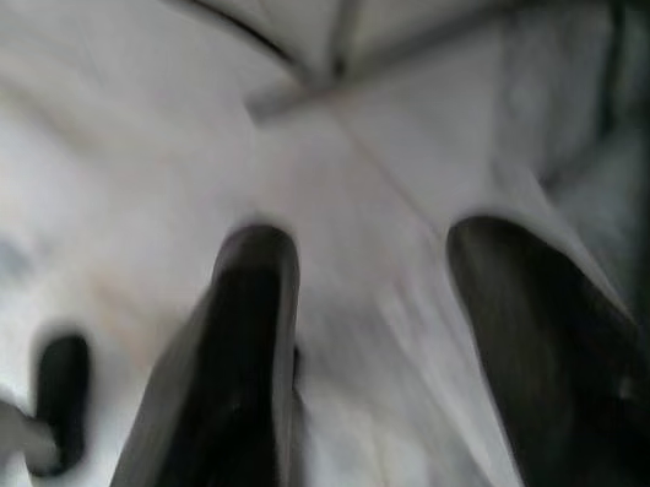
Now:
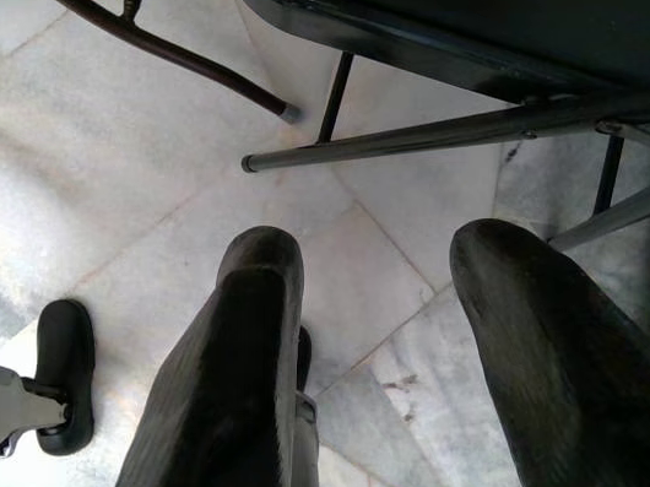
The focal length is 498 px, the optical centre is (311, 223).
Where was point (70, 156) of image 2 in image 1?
[79, 108]
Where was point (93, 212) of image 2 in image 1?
[102, 162]
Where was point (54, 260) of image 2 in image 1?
[64, 209]
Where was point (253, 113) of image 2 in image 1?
[258, 66]
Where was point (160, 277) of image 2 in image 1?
[168, 224]
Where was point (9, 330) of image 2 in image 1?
[18, 278]
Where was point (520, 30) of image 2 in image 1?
out of view
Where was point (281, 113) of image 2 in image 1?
[285, 63]
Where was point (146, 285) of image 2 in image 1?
[155, 231]
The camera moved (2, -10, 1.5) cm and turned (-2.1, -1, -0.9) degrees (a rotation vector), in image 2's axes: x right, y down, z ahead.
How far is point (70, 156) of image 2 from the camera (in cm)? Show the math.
Match in image 1: (79, 108)
Lens distortion: small
With the camera's turn undone = (79, 108) rotated by (2.1, 1, 0.9) degrees = (89, 86)
Parallax in y = 86 - 156 = -70 px
Pixels from centre = 86 - 223 = -137 px
Depth = (focal length * move down - pixels from centre * move ahead) / parallax = (498 * (-10) - (-137) * 1.5) / (-70) = (-4980 - (-205.5)) / (-70) = -4774.5 / (-70) = 68.2 cm
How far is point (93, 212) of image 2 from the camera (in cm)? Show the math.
Match in image 1: (102, 162)
Lens distortion: small
With the camera's turn undone = (102, 162) rotated by (2.1, 1, 0.9) degrees = (112, 141)
Parallax in y = 141 - 212 = -71 px
Pixels from centre = 141 - 223 = -82 px
Depth = (focal length * move down - pixels from centre * move ahead) / parallax = (498 * (-10) - (-82) * 1.5) / (-71) = (-4980 - (-123)) / (-71) = -4857 / (-71) = 68.4 cm
